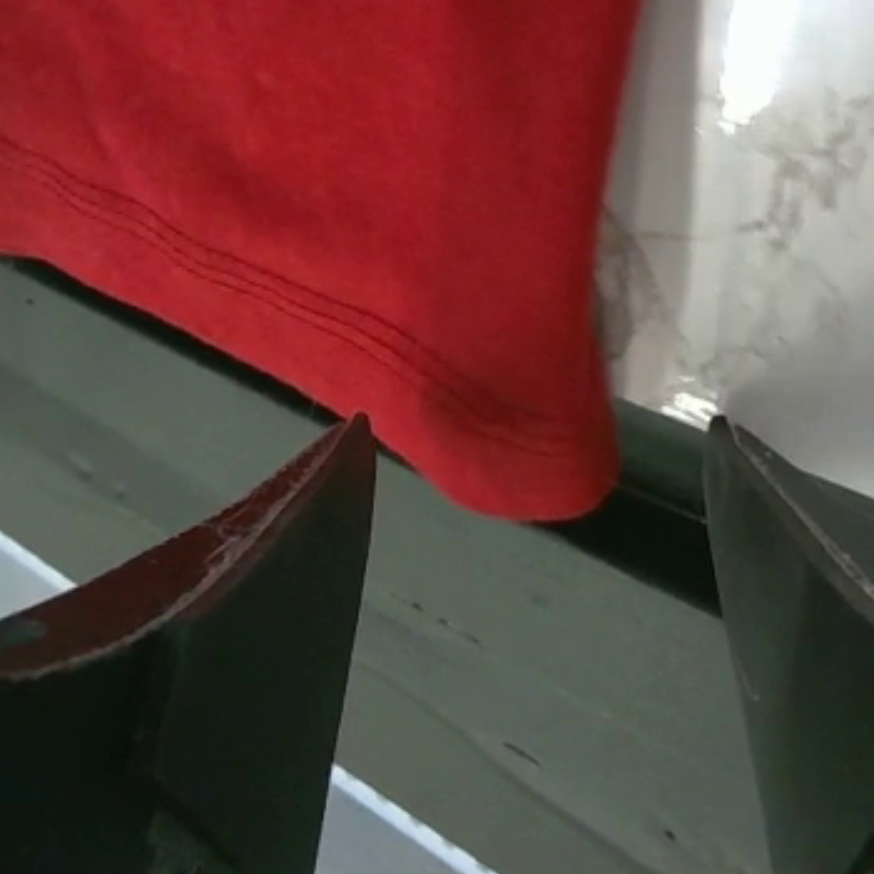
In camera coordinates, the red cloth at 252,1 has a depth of 15 cm.
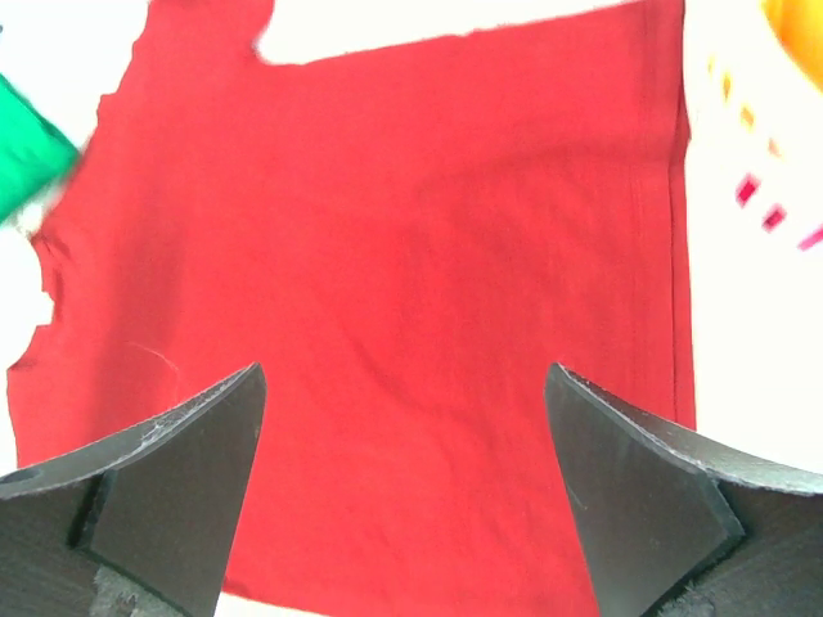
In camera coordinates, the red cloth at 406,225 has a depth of 41 cm.
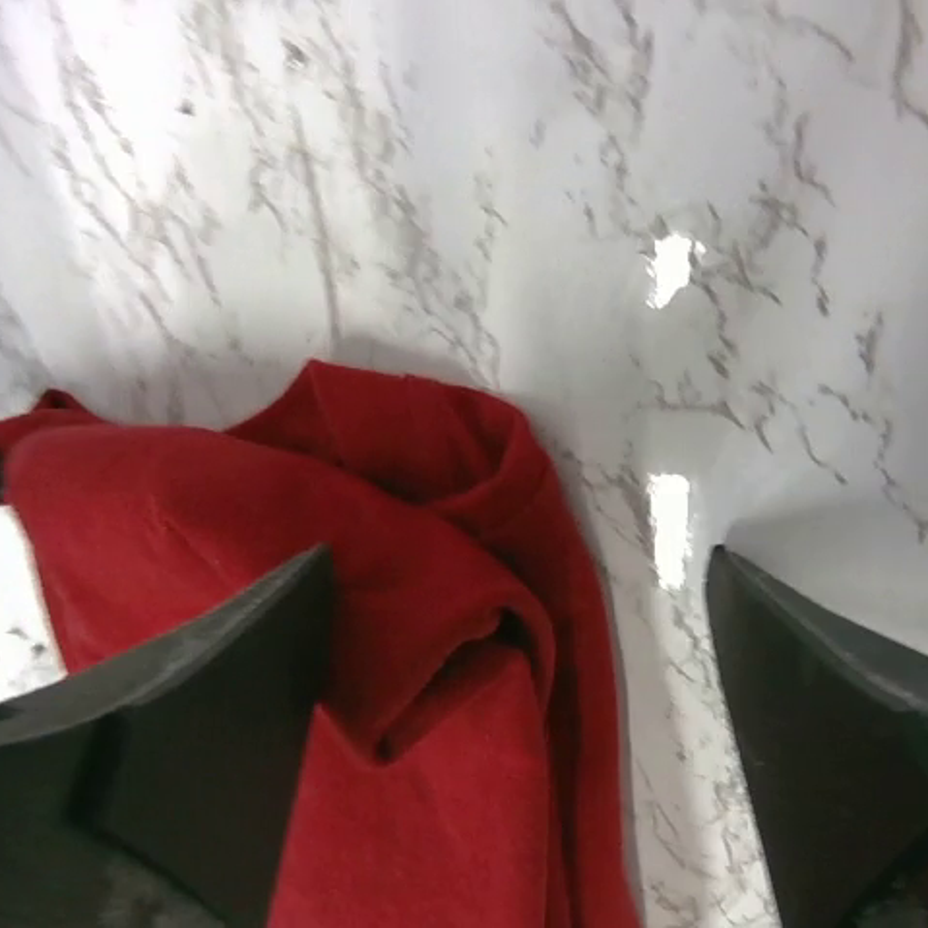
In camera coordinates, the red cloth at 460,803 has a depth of 16 cm.
